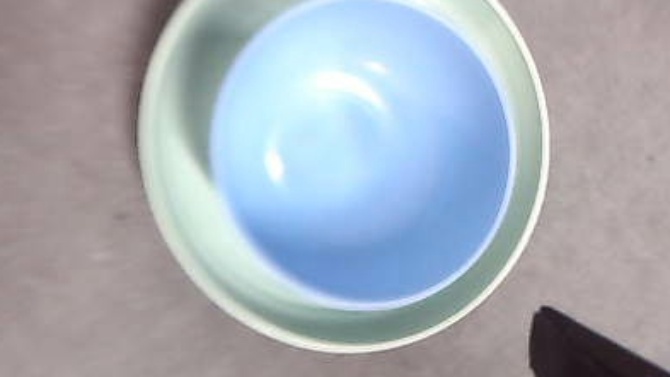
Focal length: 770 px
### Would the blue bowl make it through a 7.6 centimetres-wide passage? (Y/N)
N.

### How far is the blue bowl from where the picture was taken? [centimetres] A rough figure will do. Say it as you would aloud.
Thirty-eight centimetres.

